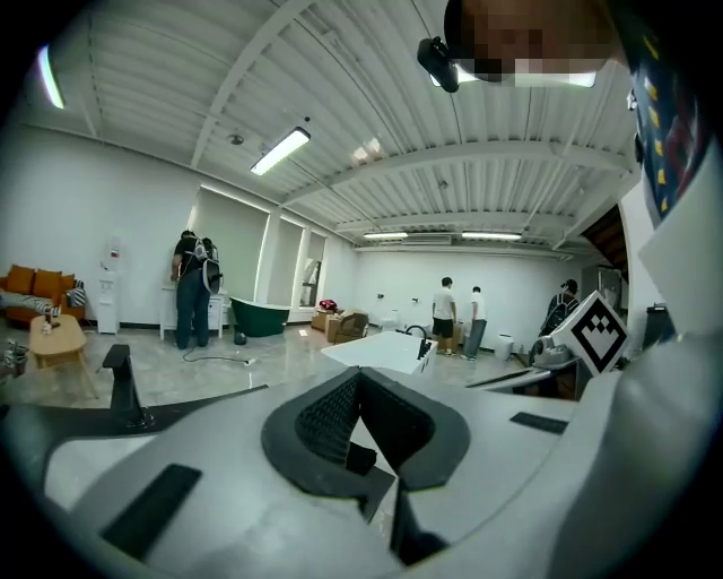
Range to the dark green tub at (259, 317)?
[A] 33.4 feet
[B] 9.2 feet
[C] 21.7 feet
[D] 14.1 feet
[B]
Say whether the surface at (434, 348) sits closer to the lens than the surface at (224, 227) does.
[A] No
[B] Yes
[B]
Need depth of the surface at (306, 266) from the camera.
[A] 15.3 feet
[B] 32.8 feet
[A]
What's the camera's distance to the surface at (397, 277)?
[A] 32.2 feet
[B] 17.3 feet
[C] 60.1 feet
[B]
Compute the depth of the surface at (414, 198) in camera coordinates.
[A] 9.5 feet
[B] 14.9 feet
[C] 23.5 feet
[A]
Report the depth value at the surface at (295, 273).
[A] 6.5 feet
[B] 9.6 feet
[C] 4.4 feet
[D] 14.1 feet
[D]
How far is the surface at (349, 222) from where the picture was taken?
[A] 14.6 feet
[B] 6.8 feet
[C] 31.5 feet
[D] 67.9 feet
[A]
